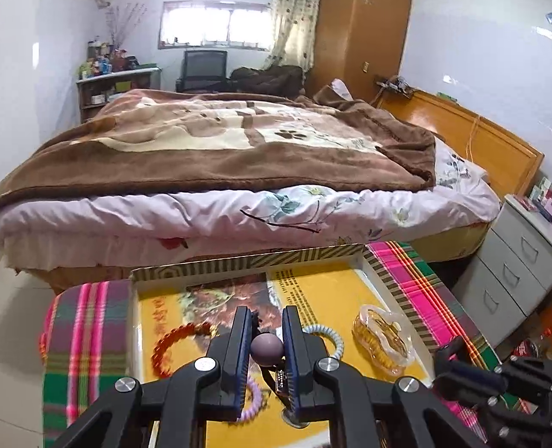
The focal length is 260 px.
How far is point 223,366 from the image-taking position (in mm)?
78

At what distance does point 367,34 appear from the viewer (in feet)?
5.392

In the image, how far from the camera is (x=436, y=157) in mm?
1133

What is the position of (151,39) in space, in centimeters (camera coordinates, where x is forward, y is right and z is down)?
(189.4, -118.5, -185.8)

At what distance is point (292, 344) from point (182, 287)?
25.0cm

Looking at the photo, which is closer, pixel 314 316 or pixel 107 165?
pixel 314 316

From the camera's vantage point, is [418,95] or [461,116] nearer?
[461,116]

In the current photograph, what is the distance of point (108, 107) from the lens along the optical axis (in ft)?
3.823

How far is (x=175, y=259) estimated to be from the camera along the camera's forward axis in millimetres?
579

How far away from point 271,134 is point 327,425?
1023mm

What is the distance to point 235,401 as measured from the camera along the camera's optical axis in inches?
2.55

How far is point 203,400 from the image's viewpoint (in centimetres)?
6.3

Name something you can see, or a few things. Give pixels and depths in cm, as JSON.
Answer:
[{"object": "mauve bead", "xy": [266, 348], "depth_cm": 9.9}]

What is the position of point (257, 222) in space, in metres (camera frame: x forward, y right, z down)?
(0.583, -0.041, -0.004)

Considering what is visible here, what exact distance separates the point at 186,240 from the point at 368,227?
45.7 cm

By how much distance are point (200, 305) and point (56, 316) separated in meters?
0.196

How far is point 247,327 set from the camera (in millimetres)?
104

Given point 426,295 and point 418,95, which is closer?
point 426,295
